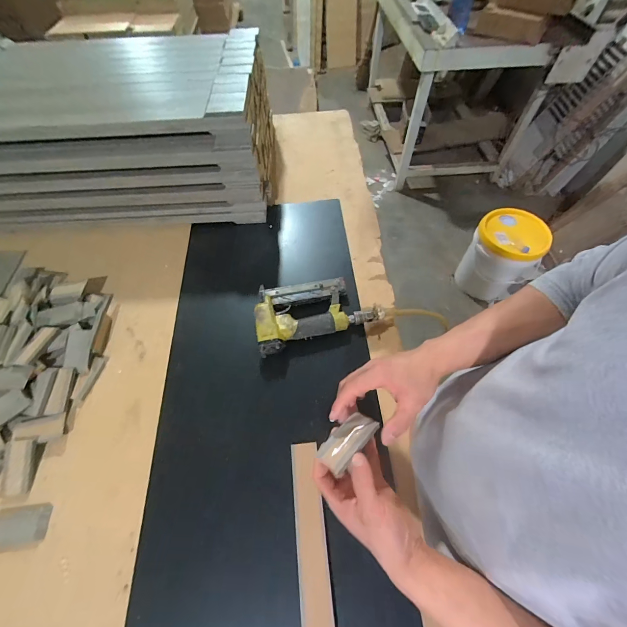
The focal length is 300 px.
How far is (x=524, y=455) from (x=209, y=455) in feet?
1.609

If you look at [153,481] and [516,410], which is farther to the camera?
[153,481]

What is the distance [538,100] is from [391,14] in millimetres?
910

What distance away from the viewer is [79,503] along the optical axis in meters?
0.462

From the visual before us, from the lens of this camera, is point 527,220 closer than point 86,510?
No

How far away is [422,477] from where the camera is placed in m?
0.413

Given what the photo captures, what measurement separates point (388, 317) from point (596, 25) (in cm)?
219.7

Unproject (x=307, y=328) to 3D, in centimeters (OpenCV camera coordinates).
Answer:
(-1.0, 2.8, 55.6)

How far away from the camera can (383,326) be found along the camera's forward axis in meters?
0.586

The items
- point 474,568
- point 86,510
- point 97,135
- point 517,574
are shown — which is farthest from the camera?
point 97,135

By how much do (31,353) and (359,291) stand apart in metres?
0.612

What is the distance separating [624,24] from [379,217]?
4.832 ft

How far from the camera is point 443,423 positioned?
391 mm

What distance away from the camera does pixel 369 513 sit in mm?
315

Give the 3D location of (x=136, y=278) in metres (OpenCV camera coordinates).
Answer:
(-0.404, -0.080, 0.683)

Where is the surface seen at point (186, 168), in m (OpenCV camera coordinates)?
(-0.258, -0.295, 0.609)

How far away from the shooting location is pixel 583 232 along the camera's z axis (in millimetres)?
1556

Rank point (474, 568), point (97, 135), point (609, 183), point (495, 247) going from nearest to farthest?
point (474, 568)
point (97, 135)
point (495, 247)
point (609, 183)

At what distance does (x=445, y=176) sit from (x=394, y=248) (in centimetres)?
65.6

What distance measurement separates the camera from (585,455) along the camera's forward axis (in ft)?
0.670

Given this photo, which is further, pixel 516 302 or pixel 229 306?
pixel 229 306

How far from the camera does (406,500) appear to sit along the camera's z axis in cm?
44.8

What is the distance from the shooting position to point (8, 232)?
0.712 m
